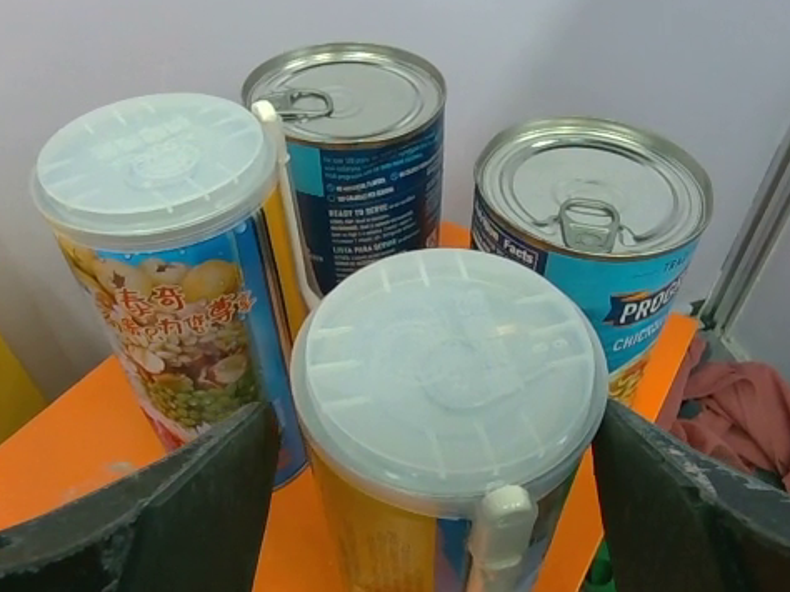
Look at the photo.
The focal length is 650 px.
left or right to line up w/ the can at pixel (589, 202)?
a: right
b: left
a
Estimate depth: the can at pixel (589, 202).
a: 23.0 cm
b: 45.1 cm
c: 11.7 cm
a
